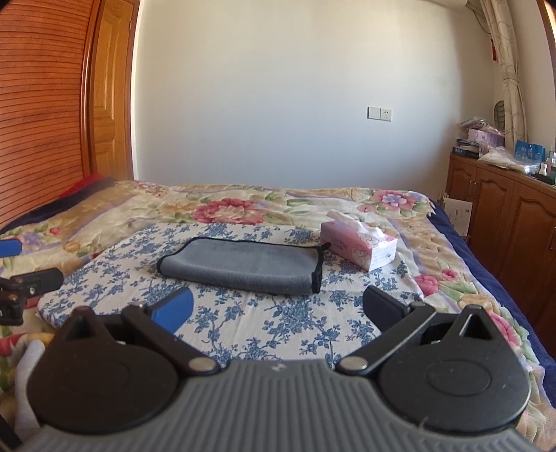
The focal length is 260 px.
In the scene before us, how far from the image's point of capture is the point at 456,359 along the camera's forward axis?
49mm

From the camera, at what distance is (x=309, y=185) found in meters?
1.82

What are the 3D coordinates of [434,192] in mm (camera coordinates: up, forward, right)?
(272, 1671, 1156)

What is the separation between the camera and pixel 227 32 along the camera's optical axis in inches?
57.25

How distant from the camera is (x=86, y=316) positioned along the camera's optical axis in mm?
67

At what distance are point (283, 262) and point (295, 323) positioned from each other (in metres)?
0.17

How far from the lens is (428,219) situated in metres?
0.83

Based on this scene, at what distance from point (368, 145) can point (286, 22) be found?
106.8cm

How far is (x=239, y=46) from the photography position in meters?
1.49

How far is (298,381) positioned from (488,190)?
1580 mm

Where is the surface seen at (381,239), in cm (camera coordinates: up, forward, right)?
(-2.0, 46.4, 19.2)

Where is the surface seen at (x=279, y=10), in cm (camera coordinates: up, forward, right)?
(155.1, 134.6, -0.3)

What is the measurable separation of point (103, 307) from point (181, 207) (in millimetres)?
619

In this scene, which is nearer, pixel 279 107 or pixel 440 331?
pixel 440 331

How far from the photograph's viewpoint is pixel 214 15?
139.7 centimetres

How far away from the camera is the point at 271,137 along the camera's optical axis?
1730 mm

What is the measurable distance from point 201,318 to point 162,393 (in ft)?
1.09

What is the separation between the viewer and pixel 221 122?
1.74 meters

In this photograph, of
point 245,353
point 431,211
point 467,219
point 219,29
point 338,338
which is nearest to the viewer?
point 245,353

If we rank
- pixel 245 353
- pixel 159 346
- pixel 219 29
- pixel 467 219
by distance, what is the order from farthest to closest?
pixel 219 29 > pixel 467 219 > pixel 245 353 > pixel 159 346

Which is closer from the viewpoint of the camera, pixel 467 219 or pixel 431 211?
pixel 431 211

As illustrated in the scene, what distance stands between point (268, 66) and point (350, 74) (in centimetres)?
56.7
